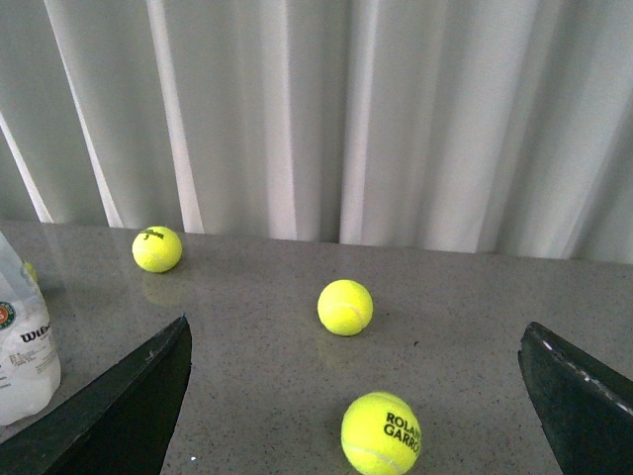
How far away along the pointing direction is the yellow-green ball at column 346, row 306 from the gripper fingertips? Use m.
0.279 m from the fingertips.
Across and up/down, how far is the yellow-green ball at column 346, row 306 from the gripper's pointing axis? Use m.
Shift 0.025 m to the right and 0.220 m down.
